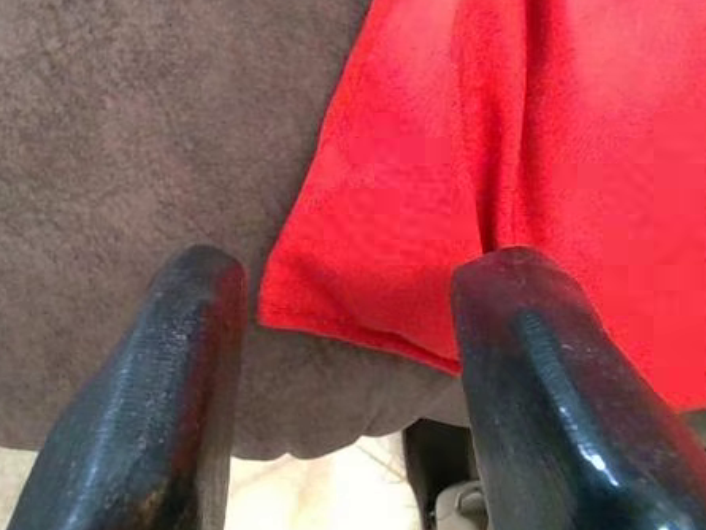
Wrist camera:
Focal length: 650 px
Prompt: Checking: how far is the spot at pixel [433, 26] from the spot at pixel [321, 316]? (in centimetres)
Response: ~5.6 centimetres

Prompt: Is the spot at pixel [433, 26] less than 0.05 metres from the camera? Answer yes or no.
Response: no

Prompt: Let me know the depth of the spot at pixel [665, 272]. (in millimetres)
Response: I'd estimate 121 millimetres.

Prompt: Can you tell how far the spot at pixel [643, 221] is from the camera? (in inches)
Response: 4.6 inches or so.

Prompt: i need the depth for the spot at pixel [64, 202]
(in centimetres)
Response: Roughly 11.9 centimetres from the viewpoint.

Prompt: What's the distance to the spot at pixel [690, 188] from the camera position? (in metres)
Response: Around 0.116 metres.

